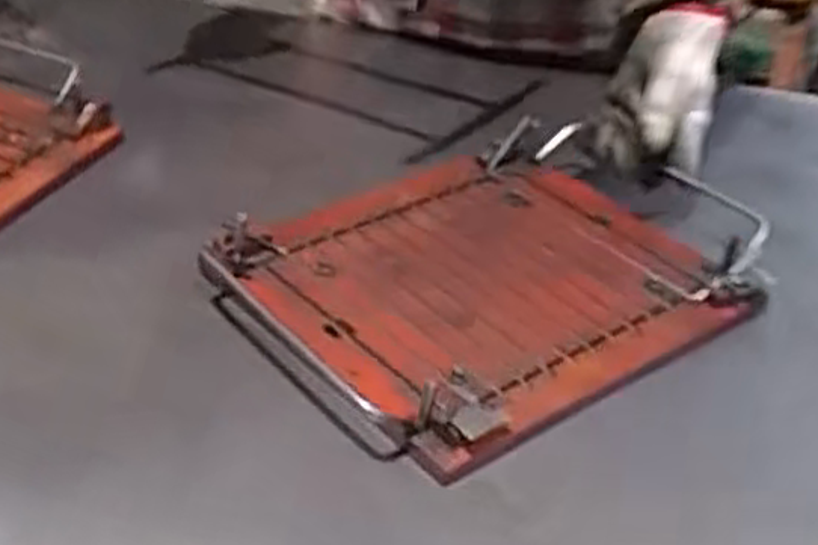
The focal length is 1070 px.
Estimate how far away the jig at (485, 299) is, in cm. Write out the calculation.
Opposite edges: (201, 269), (769, 228)
Real size ≈ 37.7 cm
Size in pixels = √((769 - 201)² + (269 - 228)²) = 569 px
Distance = focal length × real size / size in pixels = 1070 × 37.7 / 569 = 70.9 cm
